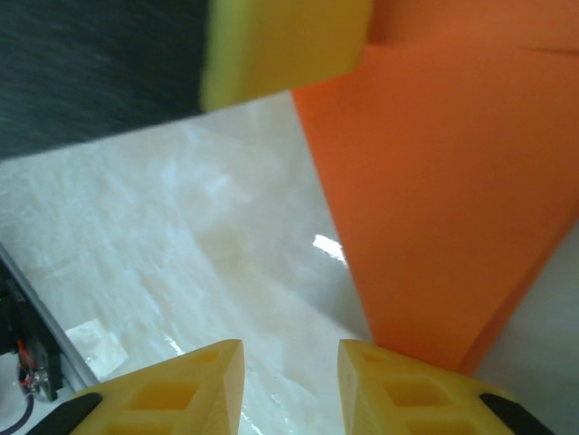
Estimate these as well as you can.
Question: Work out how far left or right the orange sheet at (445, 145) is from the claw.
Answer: Something like 3 cm to the right.

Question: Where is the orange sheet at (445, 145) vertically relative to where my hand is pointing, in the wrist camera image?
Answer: The orange sheet at (445, 145) is 5 cm up.

